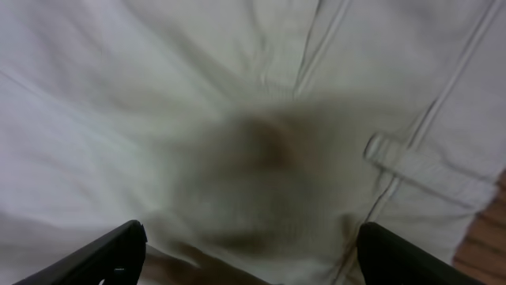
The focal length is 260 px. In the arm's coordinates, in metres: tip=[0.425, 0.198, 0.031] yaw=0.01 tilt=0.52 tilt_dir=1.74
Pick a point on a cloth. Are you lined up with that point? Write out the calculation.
Cloth: pixel (127, 71)
Where the gripper would land: (257, 213)
Error right in the image ≈ -0.078 m
Error up in the image ≈ 0.080 m
Image right, in the arm's axes = (cos(yaw), sin(yaw)) = (cos(0.01), sin(0.01)) = (1.000, 0.010)
Image up, in the arm's axes = (-sin(yaw), cos(yaw)) = (-0.010, 1.000)
Move = error right × image right + error up × image up = -0.078 × (1.000, 0.010) + 0.080 × (-0.010, 1.000) = (-0.079, 0.079) m
Target = tip + move = (0.425, 0.198) + (-0.079, 0.079) = (0.346, 0.277) m
Distance to move = √((-0.079)² + 0.079²) = 0.112 m
Lined up (within 0.02 m)? 0.112 ≥ 0.02, so no
